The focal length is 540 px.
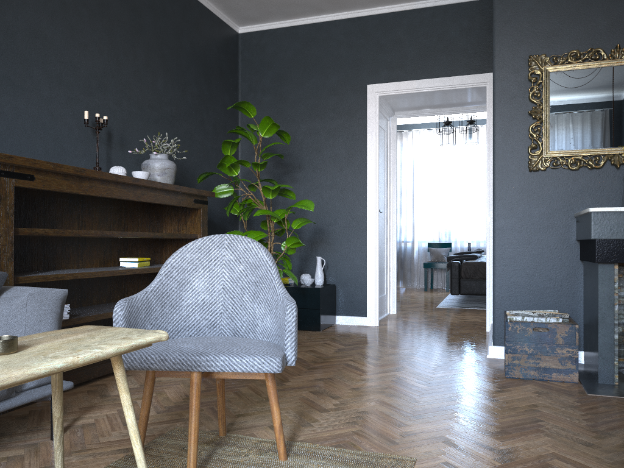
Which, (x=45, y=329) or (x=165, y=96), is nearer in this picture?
(x=45, y=329)

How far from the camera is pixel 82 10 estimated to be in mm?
3486

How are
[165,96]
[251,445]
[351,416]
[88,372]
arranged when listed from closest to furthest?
[251,445]
[351,416]
[88,372]
[165,96]

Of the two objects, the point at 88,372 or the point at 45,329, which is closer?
the point at 45,329

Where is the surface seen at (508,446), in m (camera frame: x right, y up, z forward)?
(0.75, -0.78, 2.05)

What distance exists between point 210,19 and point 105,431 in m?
4.01

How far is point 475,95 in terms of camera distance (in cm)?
529

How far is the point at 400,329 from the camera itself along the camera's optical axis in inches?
193

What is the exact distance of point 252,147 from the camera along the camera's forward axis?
5.53 meters

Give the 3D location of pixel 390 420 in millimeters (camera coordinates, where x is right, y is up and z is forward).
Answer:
(341, -777, 2356)

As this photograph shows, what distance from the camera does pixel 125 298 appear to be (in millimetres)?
1934

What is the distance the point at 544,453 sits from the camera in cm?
199

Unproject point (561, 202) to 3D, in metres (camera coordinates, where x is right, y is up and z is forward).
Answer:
(1.64, 0.26, 3.55)

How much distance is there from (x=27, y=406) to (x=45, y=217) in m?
1.11

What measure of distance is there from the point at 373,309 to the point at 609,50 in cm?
280

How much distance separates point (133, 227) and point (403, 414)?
2412 mm

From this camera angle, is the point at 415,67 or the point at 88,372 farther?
the point at 415,67

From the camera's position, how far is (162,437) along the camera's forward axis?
7.03ft

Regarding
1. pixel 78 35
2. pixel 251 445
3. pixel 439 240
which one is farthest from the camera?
pixel 439 240

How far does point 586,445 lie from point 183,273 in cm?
169

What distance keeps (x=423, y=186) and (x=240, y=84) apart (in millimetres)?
4774

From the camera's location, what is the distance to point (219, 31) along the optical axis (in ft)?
17.0

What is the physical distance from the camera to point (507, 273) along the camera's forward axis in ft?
12.0
